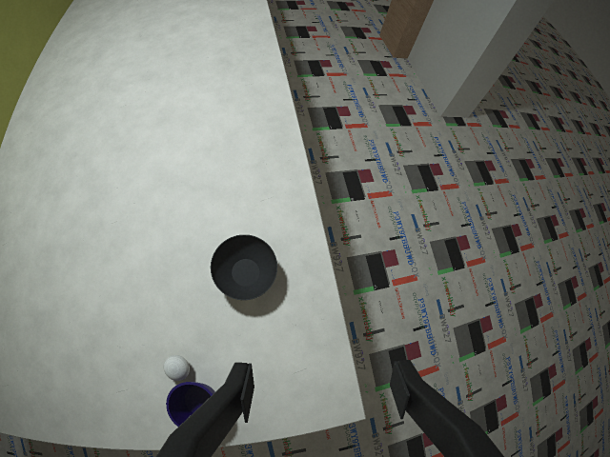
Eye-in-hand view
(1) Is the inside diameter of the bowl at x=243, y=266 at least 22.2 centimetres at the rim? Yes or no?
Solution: no
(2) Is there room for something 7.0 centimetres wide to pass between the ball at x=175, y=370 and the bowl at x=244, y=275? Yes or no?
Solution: yes
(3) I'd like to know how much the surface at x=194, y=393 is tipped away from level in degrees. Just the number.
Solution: 1
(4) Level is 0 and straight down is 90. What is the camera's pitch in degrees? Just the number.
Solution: 68
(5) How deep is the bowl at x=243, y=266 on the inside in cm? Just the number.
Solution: 4.2
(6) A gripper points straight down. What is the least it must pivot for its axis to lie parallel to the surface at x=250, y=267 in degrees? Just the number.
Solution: 90
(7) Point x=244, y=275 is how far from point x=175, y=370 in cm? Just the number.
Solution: 19.7
